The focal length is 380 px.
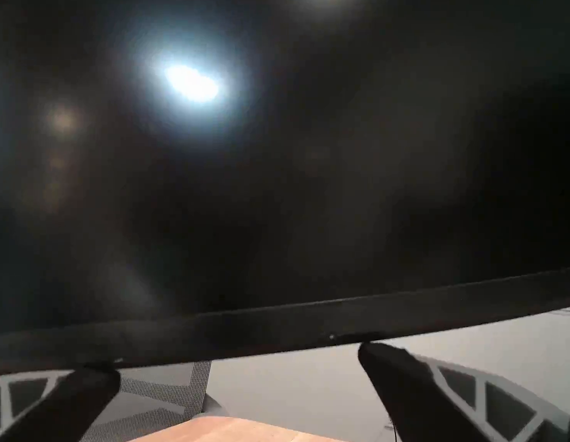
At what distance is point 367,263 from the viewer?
0.10 m

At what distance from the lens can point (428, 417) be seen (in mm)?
81

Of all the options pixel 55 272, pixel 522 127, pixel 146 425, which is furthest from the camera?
pixel 146 425

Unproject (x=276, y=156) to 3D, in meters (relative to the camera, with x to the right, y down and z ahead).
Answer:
(-0.002, -0.018, 0.105)

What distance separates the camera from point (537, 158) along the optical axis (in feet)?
0.38

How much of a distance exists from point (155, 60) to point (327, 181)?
0.06 metres

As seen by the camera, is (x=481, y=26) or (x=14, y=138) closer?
(x=14, y=138)

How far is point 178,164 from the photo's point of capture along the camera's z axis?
0.10 metres

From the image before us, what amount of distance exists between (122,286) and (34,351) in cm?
3.0

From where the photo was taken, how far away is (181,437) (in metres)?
0.43

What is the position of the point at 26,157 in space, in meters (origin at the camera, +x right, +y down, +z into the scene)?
(-0.073, -0.019, 0.097)

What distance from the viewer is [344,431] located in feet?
7.14

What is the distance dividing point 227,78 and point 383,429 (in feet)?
8.04

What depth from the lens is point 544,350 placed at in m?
2.06

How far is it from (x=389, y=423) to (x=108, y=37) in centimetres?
246.3

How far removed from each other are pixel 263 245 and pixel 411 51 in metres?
0.07

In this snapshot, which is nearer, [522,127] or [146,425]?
[522,127]

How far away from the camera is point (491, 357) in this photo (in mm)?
2132

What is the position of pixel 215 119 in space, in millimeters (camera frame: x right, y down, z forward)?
(-19, -28, 104)

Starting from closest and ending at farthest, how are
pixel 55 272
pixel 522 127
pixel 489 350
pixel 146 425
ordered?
pixel 55 272 < pixel 522 127 < pixel 146 425 < pixel 489 350

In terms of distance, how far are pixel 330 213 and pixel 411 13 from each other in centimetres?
6.8

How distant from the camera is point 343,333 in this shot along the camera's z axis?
10.1 cm

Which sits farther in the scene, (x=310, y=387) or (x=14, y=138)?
(x=310, y=387)
